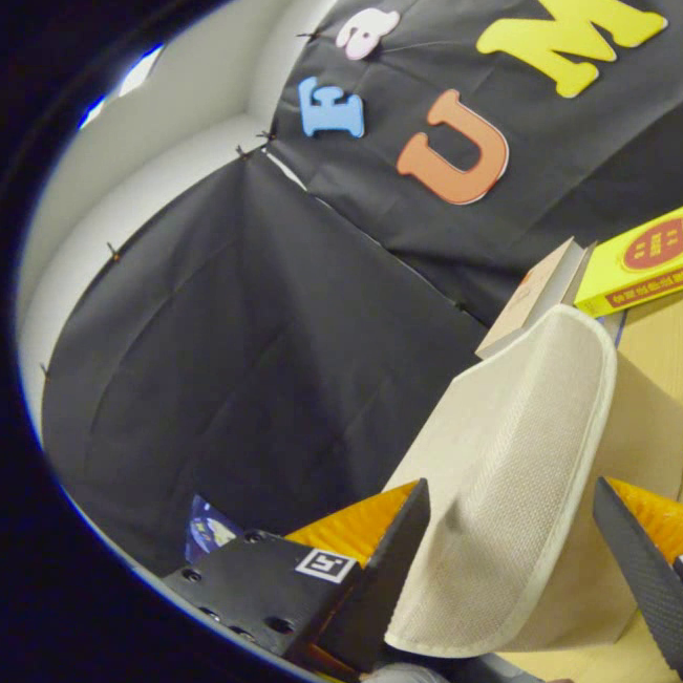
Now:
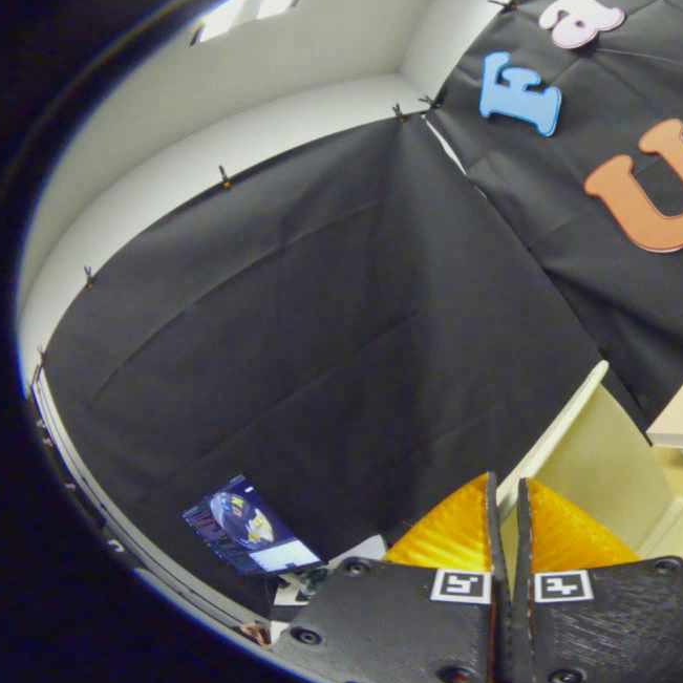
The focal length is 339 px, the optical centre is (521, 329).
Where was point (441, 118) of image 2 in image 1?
[278, 147]
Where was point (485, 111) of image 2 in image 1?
[308, 131]
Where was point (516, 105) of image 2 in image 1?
[330, 119]
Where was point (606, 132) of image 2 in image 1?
[403, 118]
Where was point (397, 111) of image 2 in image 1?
[240, 152]
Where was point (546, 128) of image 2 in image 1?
[356, 131]
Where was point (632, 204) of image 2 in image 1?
[436, 170]
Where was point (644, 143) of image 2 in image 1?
[431, 117]
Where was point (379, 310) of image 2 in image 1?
[261, 324]
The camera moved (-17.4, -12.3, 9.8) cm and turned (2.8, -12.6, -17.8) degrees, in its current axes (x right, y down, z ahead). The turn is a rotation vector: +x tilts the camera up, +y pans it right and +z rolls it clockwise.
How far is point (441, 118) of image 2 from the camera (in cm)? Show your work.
Match in image 1: (278, 147)
Lens distortion: too large to triangulate
Depth by eye ≈ 100.2 cm
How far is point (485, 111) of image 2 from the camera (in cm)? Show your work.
Match in image 1: (308, 131)
Lens distortion: too large to triangulate
Depth by eye ≈ 87.7 cm
